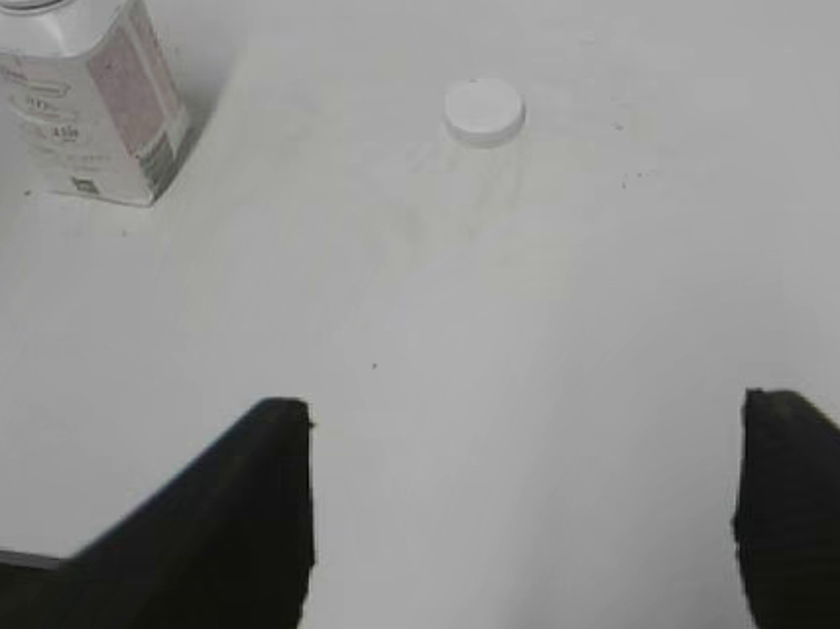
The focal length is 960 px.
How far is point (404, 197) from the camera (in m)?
0.450
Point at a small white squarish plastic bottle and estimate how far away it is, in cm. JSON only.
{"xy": [58, 34], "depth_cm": 36.9}
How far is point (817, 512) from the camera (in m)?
0.094
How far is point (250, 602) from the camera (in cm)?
9.6
